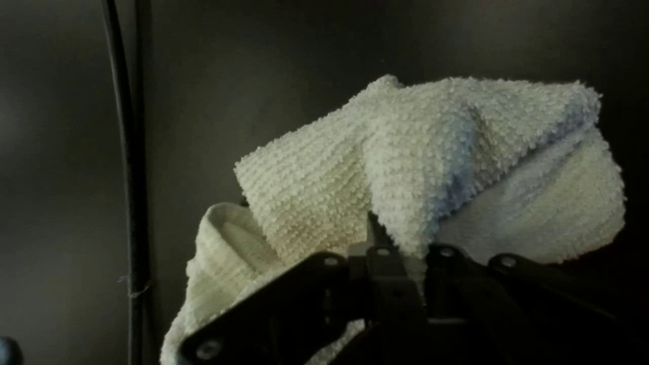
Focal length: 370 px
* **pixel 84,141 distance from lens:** 26.7 cm
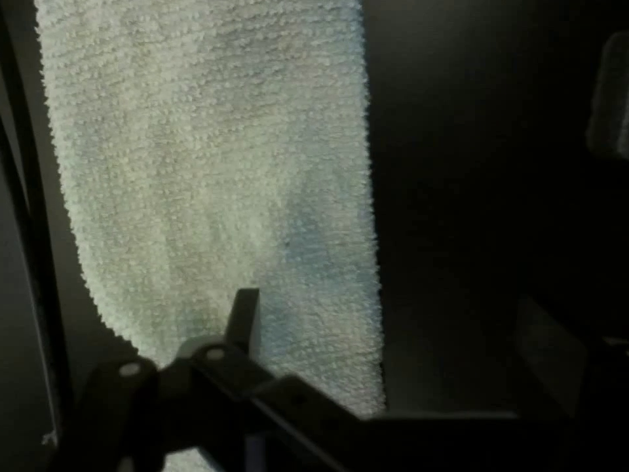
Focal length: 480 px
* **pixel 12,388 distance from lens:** 28.0 cm
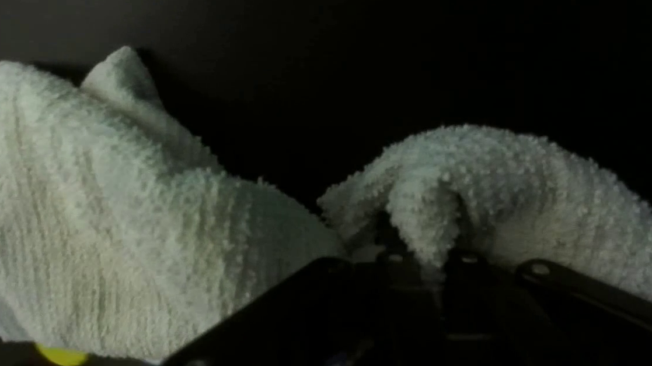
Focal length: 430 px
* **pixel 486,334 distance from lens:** 10.0 cm
